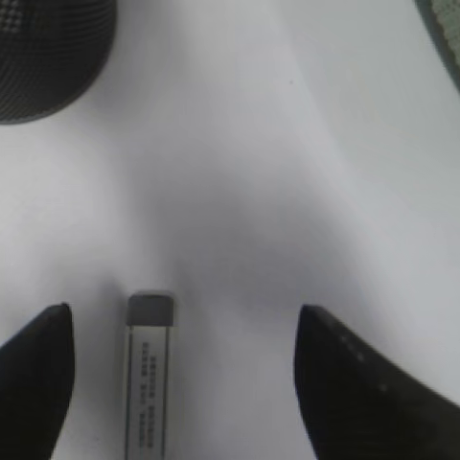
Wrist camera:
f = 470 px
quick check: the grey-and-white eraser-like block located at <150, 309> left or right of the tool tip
Left
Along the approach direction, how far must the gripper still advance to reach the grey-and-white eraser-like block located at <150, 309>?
34 millimetres
